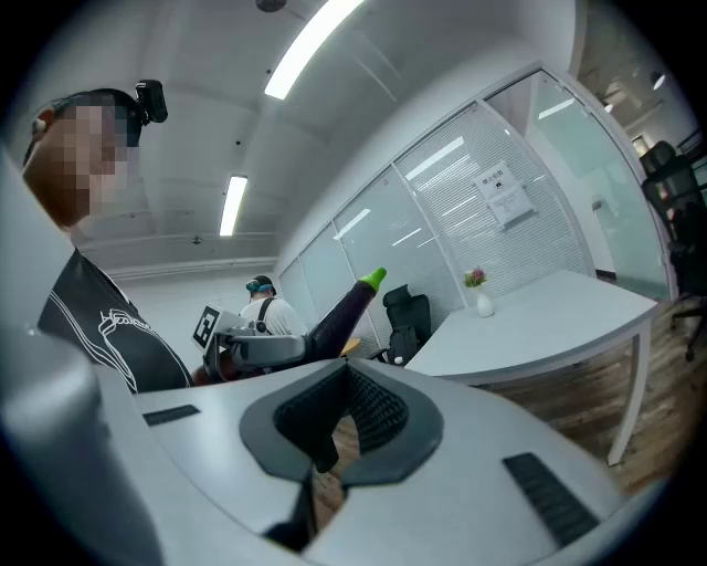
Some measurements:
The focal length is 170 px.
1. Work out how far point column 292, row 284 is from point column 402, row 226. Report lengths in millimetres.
Going straight from point column 292, row 284 to point column 402, row 226 covers 3037 millimetres.
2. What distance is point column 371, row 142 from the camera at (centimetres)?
The distance between the lens and point column 371, row 142 is 199.5 centimetres.
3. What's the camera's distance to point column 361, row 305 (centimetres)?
In this image, the depth of point column 361, row 305 is roughly 17.2 centimetres.
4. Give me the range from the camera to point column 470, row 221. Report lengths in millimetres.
The distance from the camera to point column 470, row 221 is 1402 millimetres.
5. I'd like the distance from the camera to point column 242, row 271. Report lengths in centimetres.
Measured from the camera, point column 242, row 271 is 423.8 centimetres away.
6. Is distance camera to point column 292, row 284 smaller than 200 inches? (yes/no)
Yes
